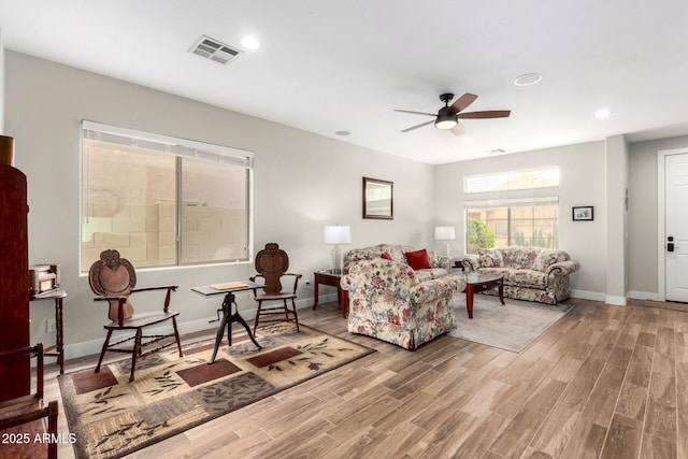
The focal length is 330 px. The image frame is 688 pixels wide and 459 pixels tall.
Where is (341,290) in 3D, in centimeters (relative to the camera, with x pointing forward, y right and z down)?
(500, -4, 93)

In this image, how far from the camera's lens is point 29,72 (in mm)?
2998

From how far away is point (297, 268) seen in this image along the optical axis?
5.12 m

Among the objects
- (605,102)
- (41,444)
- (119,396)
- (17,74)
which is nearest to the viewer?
(41,444)

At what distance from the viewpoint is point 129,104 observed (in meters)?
3.54

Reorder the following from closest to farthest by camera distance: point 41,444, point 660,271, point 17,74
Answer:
1. point 41,444
2. point 17,74
3. point 660,271

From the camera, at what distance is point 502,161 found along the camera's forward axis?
22.5 feet

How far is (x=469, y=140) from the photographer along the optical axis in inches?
223

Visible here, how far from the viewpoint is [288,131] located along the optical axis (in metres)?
5.03

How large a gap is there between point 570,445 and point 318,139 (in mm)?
4818

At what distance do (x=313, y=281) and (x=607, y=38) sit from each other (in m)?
4.47

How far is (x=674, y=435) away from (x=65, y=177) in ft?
16.9

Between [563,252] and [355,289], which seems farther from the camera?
[563,252]

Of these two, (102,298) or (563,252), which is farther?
(563,252)

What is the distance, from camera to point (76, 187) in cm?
324

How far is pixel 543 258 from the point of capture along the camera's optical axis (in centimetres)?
582

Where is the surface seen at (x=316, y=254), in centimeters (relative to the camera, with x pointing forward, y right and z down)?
(543, -45, 41)

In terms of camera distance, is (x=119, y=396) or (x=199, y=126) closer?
(x=119, y=396)

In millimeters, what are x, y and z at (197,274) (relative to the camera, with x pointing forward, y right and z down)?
(4031, -1790, 551)

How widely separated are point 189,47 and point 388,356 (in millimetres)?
3319

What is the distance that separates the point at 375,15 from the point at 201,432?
3049 millimetres

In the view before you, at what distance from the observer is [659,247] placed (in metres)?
5.60

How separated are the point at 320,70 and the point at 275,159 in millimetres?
1870
